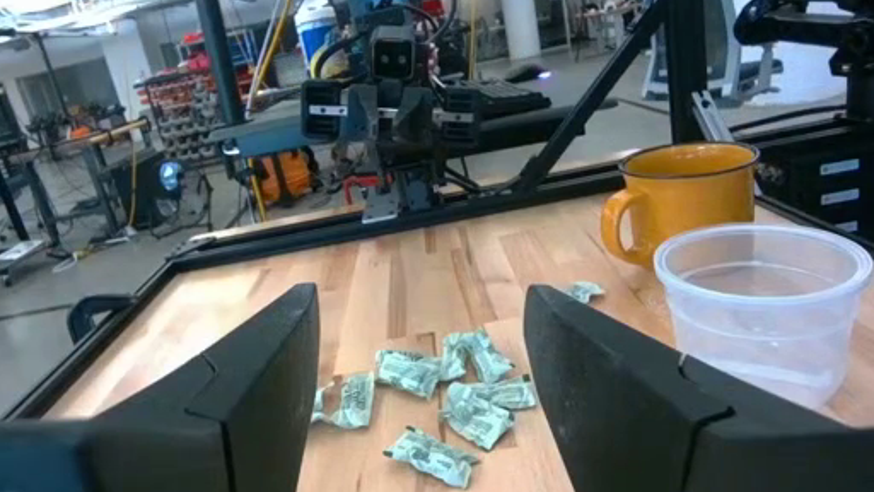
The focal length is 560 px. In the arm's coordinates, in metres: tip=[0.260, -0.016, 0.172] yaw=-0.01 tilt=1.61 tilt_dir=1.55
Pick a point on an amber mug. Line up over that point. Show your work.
Amber mug: at (688, 192)
Going straight down, the gripper lands: below the image
Offset right in the image ~ 0.190 m
Offset up in the image ~ 0.264 m
Image right, in the arm's axes = (cos(yaw), sin(yaw)) = (cos(-0.01), sin(-0.01)) = (1.000, -0.010)
Image up, in the arm's axes = (-sin(yaw), cos(yaw)) = (0.010, 1.000)
Move = offset right * image right + offset up * image up = 0.190 * (1.000, -0.010) + 0.264 * (0.010, 1.000) = (0.193, 0.262) m
Target = tip + move = (0.260, -0.016) + (0.193, 0.262) = (0.453, 0.246) m
Length of the move = sqrt(0.193**2 + 0.262**2) = 0.325 m
Already lined up (within 0.02 m)? 0.325 >= 0.02, so no
